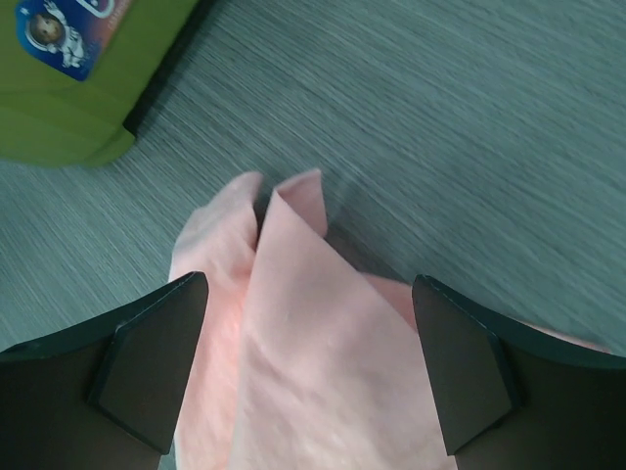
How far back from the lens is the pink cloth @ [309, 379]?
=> 0.192 metres
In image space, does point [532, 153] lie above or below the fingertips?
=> above
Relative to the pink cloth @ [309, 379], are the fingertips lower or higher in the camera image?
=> higher
